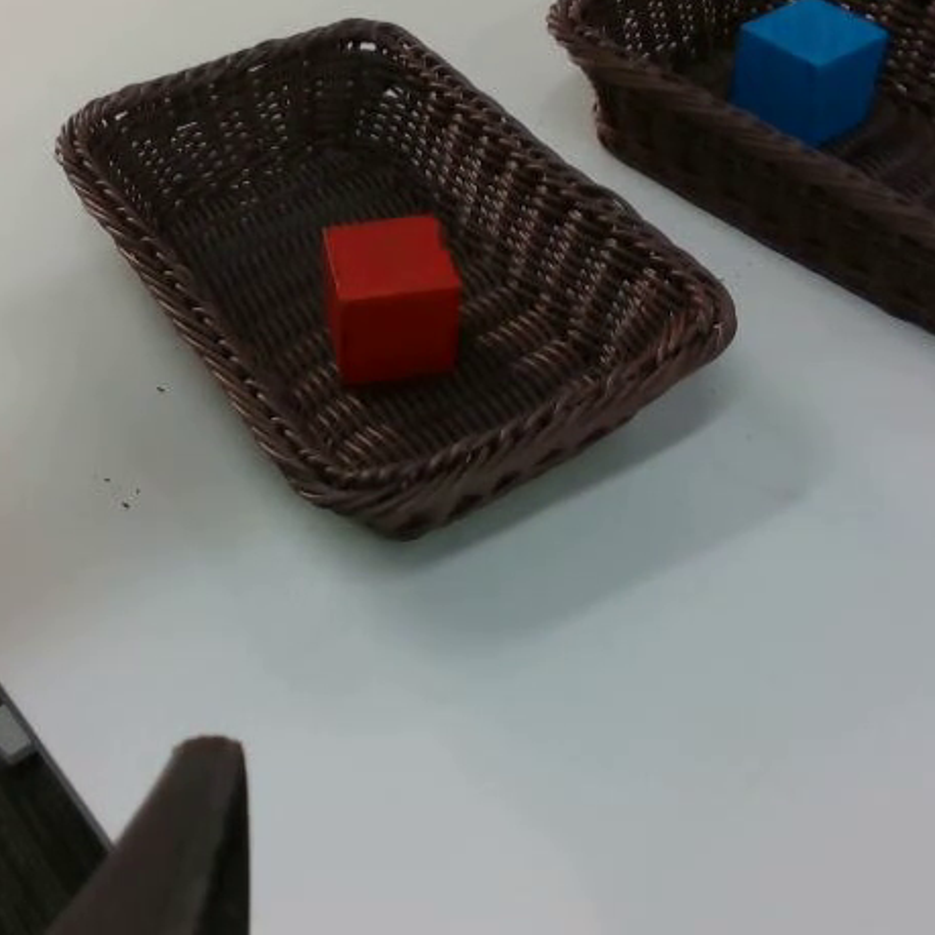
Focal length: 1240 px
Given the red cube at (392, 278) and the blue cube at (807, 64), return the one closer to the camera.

red cube

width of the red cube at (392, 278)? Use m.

0.055

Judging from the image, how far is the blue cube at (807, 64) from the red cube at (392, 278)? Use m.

0.243

